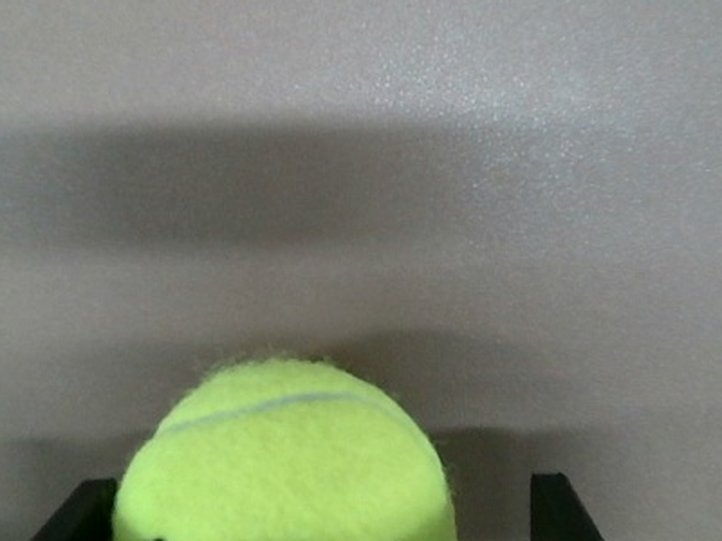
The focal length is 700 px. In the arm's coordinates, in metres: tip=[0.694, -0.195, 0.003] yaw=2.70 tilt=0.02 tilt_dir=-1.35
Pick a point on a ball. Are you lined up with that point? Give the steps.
Ball: pixel (287, 525)
Where the gripper would land: (326, 492)
Error right in the picture ≈ -0.003 m
Error up in the picture ≈ 0.018 m (measured in the arm's xy plane; from this camera angle, the point appears below the landing spot)
Picture right, in the arm's axes = (cos(yaw), sin(yaw)) = (cos(2.70), sin(2.70)) = (-0.904, 0.427)
Picture up, in the arm's axes = (-sin(yaw), cos(yaw)) = (-0.427, -0.904)
Move = error right × picture right + error up × picture up = -0.003 × (-0.904, 0.427) + 0.018 × (-0.427, -0.904) = (-0.005, -0.018) m
New position = tip + move = (0.694, -0.195) + (-0.005, -0.018) = (0.689, -0.213) m
Distance to move = √((-0.005)² + (-0.018)²) = 0.019 m
Lined up (within 0.02 m)? 0.019 < 0.02, so yes
